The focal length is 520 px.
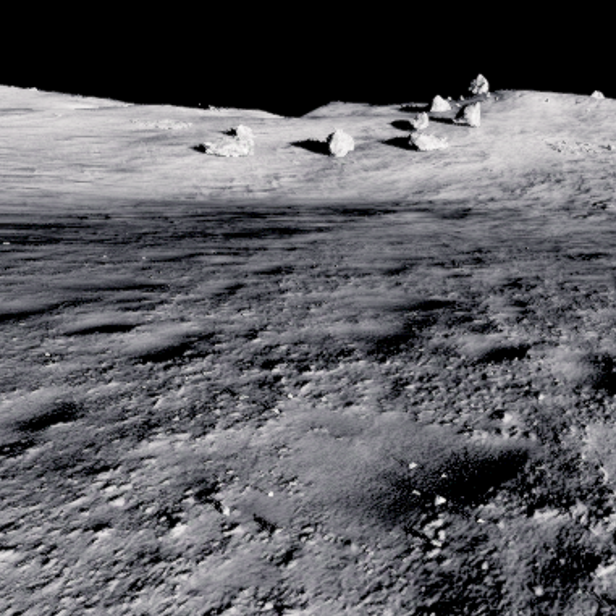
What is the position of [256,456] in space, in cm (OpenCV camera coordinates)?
(-29, 91, 330)

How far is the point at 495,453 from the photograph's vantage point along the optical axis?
3274mm

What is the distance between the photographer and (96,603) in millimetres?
2306

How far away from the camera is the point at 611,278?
29.6 feet

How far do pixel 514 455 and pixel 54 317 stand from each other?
16.5ft

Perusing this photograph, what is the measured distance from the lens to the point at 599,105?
66804mm

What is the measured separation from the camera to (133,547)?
260 cm

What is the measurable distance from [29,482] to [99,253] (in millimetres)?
7933

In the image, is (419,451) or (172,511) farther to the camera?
(419,451)

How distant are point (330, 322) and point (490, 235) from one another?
1122 cm

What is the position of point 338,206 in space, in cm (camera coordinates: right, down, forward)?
(169, -520, 2618)

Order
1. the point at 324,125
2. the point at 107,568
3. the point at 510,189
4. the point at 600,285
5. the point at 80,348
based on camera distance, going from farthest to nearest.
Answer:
the point at 324,125, the point at 510,189, the point at 600,285, the point at 80,348, the point at 107,568

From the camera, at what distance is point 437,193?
32.4 m

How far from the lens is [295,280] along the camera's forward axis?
328 inches

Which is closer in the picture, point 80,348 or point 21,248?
point 80,348

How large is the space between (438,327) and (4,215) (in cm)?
1532

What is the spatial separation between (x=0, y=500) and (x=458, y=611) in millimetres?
2355

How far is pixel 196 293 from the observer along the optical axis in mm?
7321

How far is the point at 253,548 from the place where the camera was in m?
2.55

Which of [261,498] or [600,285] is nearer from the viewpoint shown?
[261,498]

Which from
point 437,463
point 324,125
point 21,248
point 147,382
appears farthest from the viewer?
point 324,125

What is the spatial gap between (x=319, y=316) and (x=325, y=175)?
3373cm

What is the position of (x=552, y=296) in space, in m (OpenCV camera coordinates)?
(3.81, -0.18, 7.56)
